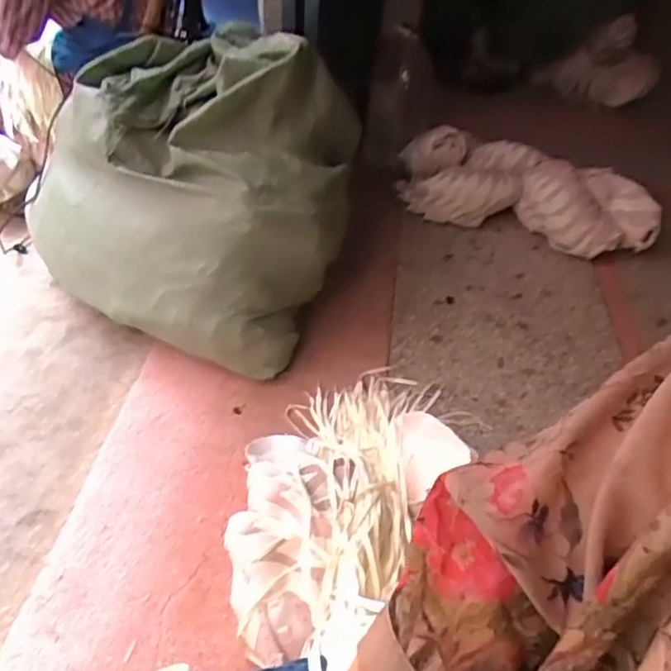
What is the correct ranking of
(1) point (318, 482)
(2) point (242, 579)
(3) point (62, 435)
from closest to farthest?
(2) point (242, 579) → (1) point (318, 482) → (3) point (62, 435)

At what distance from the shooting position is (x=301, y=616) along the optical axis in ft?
2.544

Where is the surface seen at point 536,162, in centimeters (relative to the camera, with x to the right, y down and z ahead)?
(62.5, -53.8, 184.1)

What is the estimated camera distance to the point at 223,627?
2.859 feet

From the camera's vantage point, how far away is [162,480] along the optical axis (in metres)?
1.052

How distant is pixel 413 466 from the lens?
41.79 inches

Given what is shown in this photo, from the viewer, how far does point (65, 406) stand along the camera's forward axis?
1.183m

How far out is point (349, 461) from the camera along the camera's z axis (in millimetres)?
962

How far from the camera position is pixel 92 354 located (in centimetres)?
131.2

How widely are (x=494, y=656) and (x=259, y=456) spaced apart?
808 millimetres

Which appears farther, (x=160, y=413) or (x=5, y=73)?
(x=5, y=73)

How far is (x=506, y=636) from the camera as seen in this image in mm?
271

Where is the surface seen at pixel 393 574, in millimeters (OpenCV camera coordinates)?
(80, 328, 813)

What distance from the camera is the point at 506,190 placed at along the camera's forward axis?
1.777m

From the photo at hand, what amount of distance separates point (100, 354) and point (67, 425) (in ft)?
0.655

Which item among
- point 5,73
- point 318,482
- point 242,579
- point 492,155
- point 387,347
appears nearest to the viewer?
point 242,579

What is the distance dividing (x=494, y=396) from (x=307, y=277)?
476 mm

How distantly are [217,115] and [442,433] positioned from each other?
0.707 metres

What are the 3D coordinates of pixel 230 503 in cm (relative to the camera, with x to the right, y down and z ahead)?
(-18.0, 28.9, 101.8)

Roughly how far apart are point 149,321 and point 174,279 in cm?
11.7

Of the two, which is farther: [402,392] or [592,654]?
[402,392]

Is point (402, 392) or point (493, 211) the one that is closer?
point (402, 392)

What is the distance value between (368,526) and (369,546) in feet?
0.130
